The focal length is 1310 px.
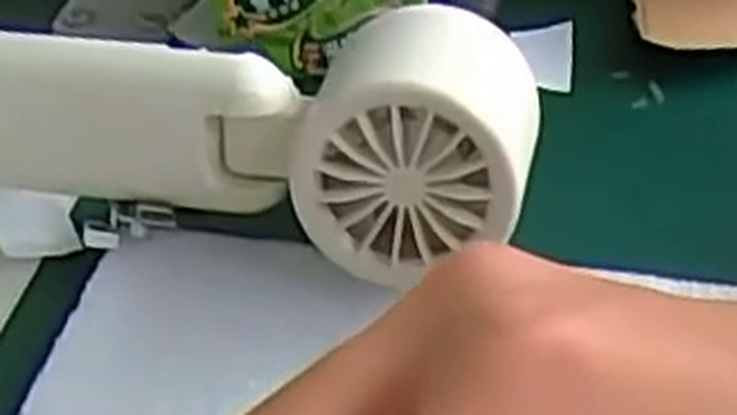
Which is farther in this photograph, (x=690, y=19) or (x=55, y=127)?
(x=690, y=19)

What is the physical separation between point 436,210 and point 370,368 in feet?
0.354

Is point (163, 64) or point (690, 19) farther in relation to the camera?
point (690, 19)

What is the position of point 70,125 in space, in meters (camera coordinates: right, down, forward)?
(-0.075, -0.021, 0.334)

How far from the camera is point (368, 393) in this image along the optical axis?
0.661 ft

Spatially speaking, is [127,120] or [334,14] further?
[334,14]

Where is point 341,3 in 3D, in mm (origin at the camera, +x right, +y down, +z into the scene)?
(-8, -60, 385)

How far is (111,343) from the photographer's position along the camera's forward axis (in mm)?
317

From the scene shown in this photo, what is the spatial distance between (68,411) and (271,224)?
70 millimetres

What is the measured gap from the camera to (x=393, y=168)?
0.996ft

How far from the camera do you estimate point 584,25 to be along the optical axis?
0.413 meters

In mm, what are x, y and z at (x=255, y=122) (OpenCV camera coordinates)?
(-28, -21, 322)

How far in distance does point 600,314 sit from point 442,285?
0.082ft

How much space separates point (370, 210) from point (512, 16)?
0.131 meters

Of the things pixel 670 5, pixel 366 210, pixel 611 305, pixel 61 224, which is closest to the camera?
pixel 611 305

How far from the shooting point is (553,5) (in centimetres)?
42.1

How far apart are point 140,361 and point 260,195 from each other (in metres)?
0.052

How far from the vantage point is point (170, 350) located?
0.316 m

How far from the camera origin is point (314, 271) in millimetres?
328

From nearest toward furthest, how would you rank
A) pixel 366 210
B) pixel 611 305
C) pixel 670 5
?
pixel 611 305, pixel 366 210, pixel 670 5

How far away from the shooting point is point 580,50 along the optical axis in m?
0.404

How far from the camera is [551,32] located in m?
0.406

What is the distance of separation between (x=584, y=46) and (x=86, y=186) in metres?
0.161
